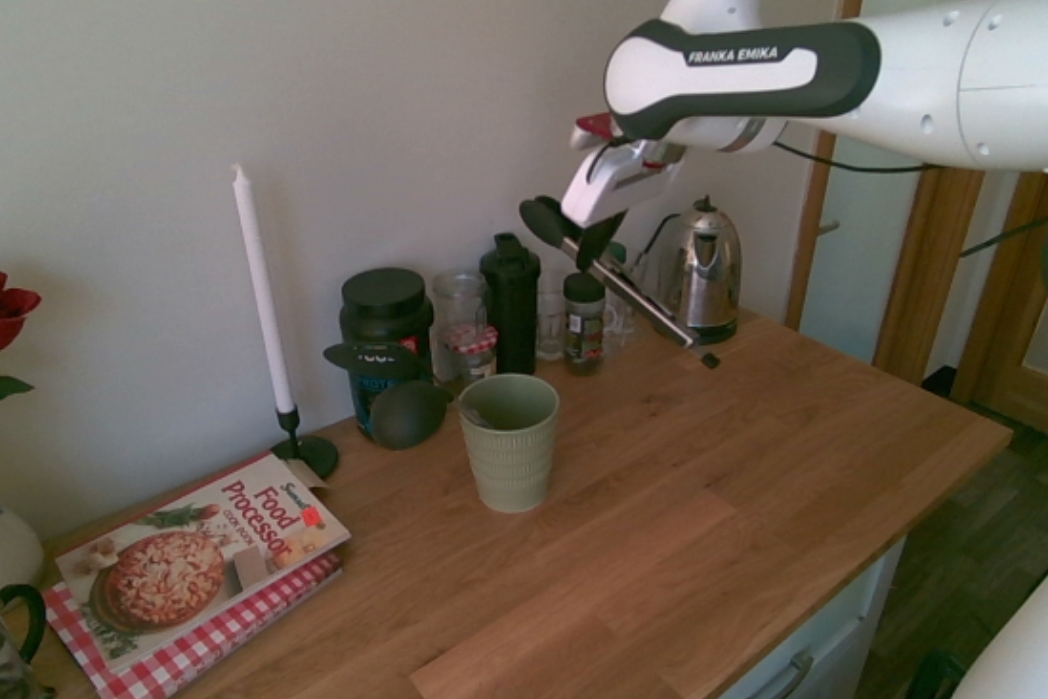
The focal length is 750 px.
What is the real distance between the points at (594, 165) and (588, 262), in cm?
17.5
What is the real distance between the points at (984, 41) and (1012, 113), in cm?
4.7
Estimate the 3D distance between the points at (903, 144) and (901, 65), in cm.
5.3
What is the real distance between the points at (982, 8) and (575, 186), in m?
0.386
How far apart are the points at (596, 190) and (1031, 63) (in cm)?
40.0
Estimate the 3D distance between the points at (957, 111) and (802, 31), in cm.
11.6
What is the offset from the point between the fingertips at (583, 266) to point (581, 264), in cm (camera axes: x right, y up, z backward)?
-0.3, 0.1, 1.0
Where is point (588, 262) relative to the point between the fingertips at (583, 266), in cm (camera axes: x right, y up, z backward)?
0.5, 0.3, 2.0
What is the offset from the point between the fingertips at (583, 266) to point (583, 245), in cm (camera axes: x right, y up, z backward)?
-0.2, 2.2, 2.7
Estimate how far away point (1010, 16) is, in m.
0.435
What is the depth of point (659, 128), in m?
0.634
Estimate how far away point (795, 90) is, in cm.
52.4
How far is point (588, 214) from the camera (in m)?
0.780
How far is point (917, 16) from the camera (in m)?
0.490
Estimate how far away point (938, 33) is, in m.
0.476
